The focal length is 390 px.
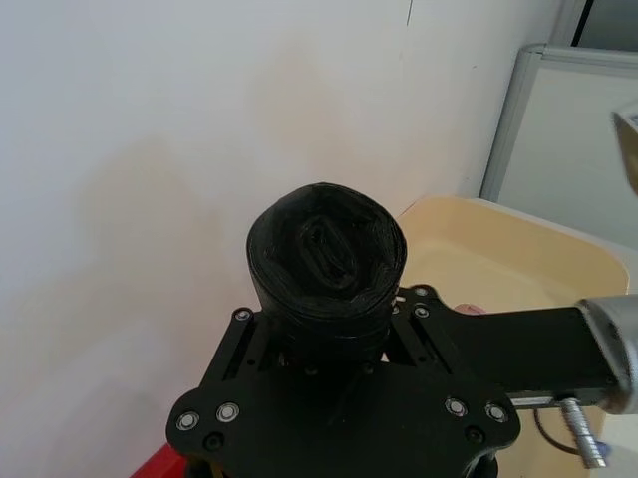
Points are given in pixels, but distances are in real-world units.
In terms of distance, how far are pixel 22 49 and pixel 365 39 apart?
0.814 feet

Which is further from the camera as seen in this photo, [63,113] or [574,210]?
[574,210]

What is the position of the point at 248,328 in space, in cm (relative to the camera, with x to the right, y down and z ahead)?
(-2.7, 3.4, 15.2)

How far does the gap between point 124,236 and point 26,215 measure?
0.146 ft

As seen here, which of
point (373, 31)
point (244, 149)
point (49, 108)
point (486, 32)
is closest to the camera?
point (49, 108)

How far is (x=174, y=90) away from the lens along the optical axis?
0.193 meters

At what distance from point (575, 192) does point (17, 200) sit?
0.880m

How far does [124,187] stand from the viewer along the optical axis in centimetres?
18.7

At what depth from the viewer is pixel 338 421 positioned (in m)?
0.104

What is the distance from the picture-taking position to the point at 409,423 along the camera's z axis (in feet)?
0.341

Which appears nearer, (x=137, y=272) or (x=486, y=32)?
(x=137, y=272)

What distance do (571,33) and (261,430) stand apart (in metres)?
1.079

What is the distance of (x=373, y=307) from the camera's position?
10.2 cm

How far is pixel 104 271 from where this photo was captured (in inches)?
7.53

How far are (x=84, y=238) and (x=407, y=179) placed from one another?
389 millimetres

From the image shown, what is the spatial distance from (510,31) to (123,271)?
67.1cm

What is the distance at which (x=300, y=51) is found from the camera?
0.258m

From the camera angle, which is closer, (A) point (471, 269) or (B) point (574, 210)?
(A) point (471, 269)

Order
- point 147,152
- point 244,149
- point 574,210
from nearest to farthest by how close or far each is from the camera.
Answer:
1. point 147,152
2. point 244,149
3. point 574,210

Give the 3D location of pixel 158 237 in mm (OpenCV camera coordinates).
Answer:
(-87, -2, 212)

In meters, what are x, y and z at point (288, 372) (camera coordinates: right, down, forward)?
(-0.009, 0.040, 0.119)

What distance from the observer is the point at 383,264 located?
10.6 cm

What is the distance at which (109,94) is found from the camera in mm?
168
